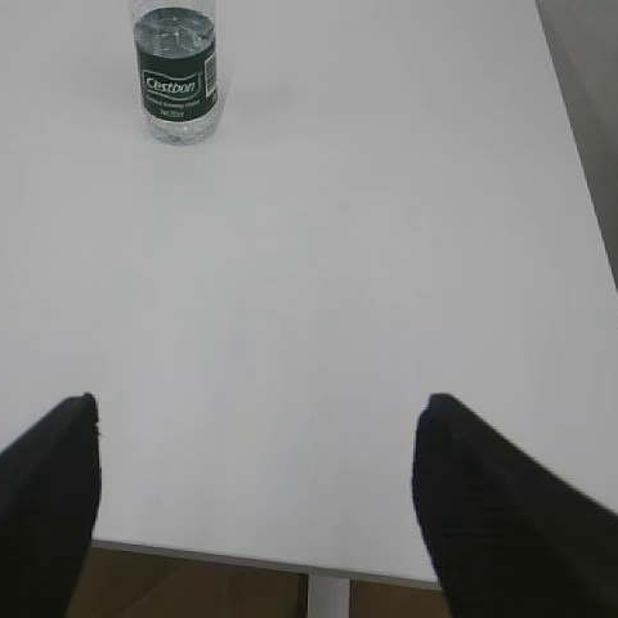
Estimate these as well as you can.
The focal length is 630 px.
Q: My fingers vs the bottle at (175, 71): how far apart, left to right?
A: Looks like 4.6 cm left.
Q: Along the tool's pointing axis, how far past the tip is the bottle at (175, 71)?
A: Around 36.0 cm forward.
